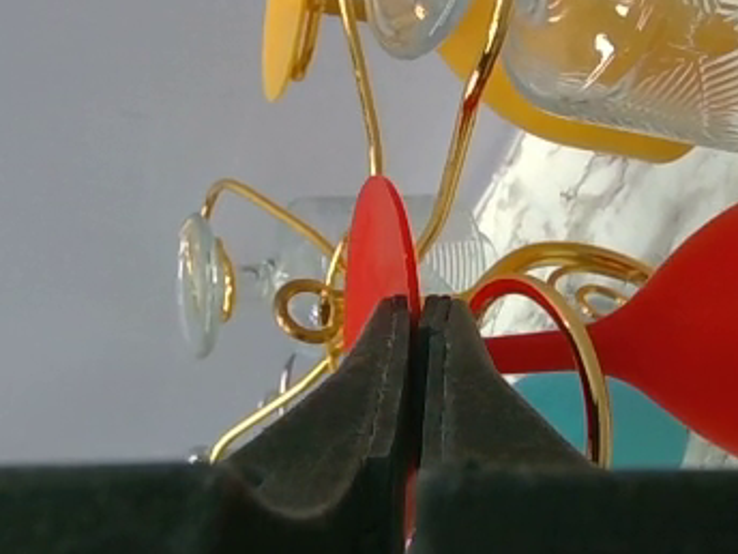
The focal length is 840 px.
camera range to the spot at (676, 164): 562 millimetres
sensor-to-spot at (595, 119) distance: 213 millimetres
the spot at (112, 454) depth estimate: 984 millimetres
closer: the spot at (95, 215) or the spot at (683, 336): the spot at (683, 336)
